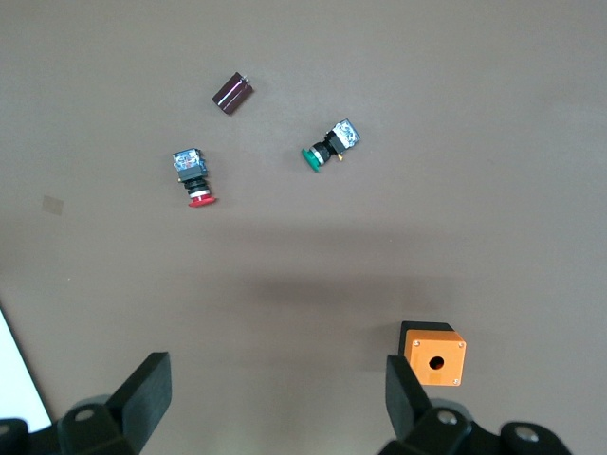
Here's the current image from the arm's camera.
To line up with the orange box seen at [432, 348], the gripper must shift right.
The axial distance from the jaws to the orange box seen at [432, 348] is 34.7cm.
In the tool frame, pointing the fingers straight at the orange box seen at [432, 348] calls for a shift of 19.7cm right and 15.4cm down.
